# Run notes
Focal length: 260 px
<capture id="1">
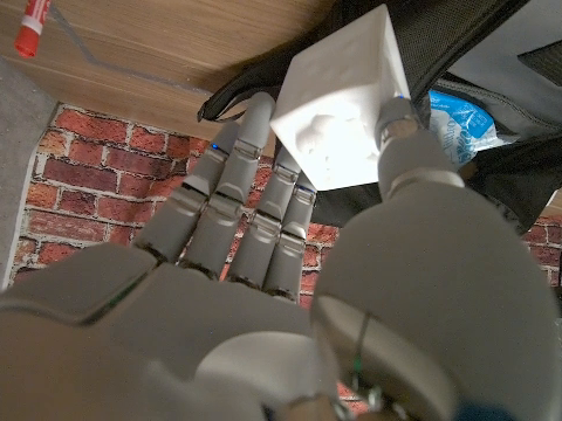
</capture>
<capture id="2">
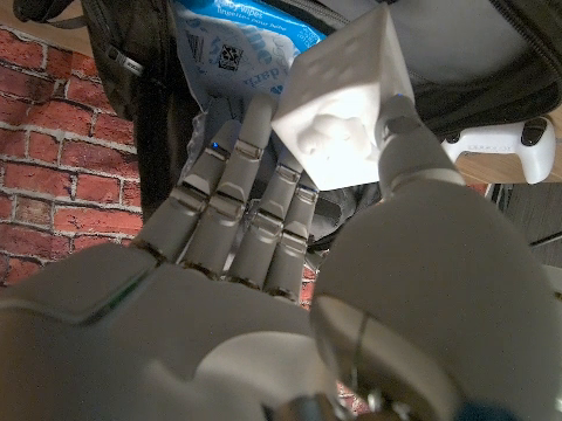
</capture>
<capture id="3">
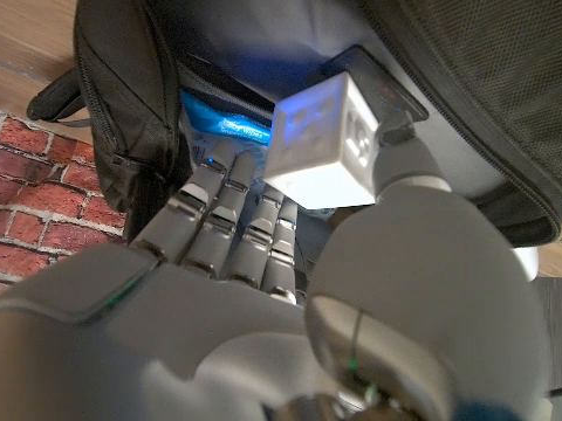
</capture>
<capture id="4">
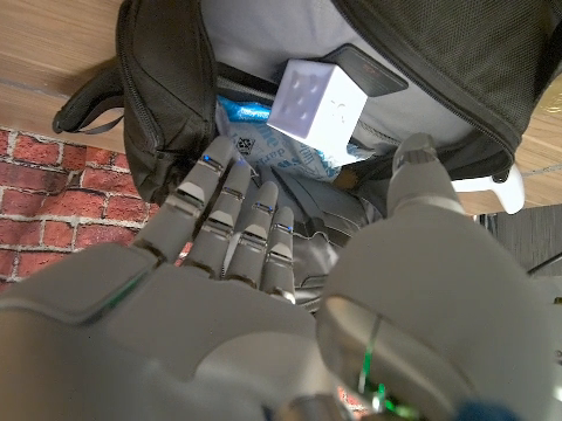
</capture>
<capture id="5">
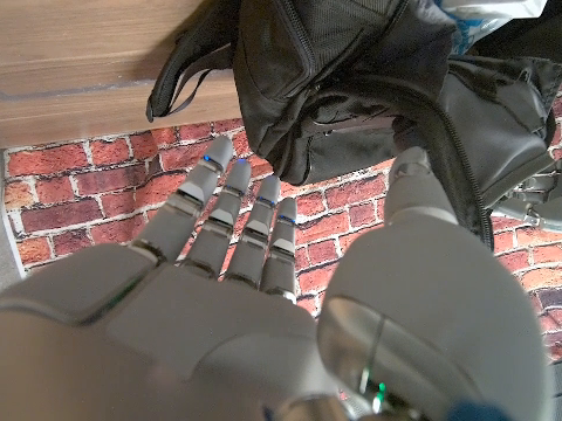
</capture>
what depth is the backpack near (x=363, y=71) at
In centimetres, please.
22.1

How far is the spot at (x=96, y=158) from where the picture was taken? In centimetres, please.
69.4

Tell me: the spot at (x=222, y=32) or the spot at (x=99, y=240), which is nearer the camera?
spot at (x=222, y=32)

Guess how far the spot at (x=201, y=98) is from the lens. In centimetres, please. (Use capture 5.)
54.5

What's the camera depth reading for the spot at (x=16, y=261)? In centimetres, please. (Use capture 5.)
63.4

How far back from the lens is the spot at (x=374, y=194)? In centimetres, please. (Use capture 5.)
79.9

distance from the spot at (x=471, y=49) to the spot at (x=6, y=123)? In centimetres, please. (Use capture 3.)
91.9

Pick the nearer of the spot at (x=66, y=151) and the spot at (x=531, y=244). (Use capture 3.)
spot at (x=531, y=244)

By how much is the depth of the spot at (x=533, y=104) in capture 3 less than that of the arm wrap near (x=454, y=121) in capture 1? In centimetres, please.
20.7

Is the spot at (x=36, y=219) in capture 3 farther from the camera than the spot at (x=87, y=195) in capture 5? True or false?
false

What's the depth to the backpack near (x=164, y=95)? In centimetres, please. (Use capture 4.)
19.3

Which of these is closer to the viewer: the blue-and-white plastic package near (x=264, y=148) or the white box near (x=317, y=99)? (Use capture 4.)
white box

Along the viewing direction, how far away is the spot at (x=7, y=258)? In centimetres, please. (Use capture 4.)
62.5

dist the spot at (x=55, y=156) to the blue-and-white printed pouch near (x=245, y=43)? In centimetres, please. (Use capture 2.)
59.0

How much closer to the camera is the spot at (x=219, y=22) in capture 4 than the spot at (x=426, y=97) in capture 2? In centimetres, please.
8.4

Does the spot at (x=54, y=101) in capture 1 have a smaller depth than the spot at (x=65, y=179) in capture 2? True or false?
false

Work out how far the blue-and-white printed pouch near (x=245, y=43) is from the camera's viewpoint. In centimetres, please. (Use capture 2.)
24.9

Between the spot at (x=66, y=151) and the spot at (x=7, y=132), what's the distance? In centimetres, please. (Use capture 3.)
12.4

